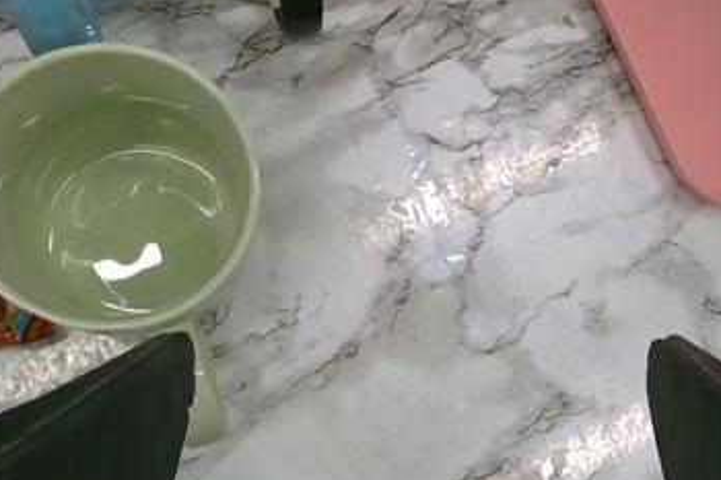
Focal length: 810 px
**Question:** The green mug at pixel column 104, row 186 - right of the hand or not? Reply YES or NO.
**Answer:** NO

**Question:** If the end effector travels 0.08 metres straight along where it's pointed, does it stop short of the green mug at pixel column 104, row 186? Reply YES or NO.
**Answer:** YES

